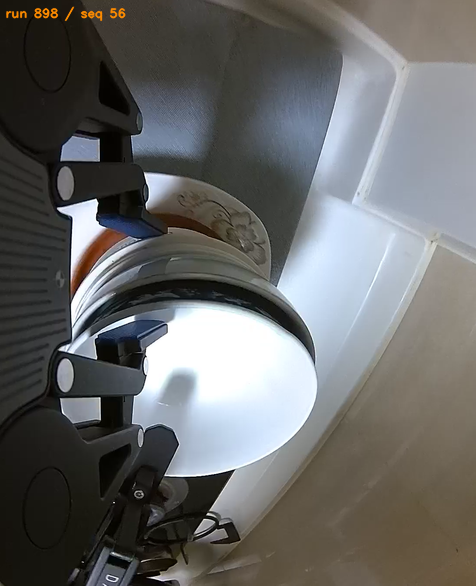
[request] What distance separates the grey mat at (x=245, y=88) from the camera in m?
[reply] about 0.219 m
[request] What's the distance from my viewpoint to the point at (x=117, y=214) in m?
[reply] about 0.100 m
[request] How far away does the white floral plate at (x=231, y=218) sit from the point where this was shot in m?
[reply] about 0.241 m
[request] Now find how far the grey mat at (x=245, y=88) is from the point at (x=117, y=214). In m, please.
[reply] about 0.184 m
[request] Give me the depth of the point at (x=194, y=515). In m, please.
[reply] about 0.516 m
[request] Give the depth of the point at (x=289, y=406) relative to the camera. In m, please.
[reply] about 0.154 m
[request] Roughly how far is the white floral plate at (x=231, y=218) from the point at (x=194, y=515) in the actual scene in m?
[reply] about 0.556 m
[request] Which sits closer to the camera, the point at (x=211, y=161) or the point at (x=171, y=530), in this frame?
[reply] the point at (x=211, y=161)
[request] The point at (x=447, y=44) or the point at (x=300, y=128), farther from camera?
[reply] the point at (x=300, y=128)
